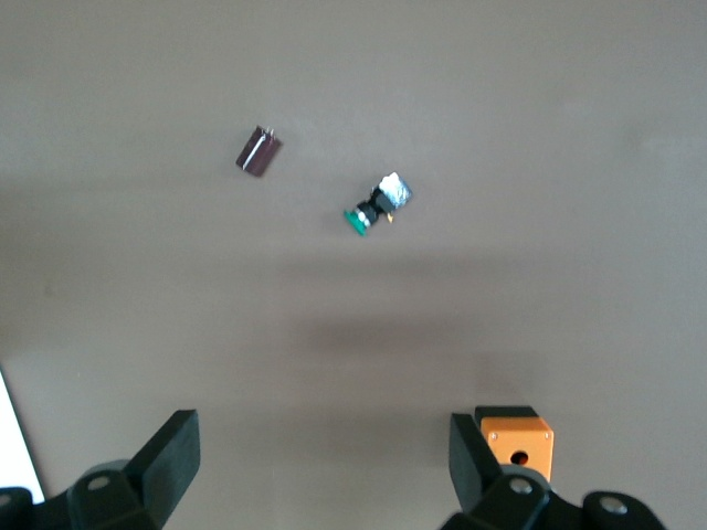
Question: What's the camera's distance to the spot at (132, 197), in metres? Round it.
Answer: 0.52 m

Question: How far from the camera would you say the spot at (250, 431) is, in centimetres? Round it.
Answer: 57 cm

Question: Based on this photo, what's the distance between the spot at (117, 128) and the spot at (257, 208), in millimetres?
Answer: 190 mm

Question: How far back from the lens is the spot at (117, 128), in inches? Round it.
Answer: 20 in

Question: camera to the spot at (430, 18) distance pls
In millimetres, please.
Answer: 479 mm

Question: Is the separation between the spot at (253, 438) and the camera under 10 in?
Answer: no

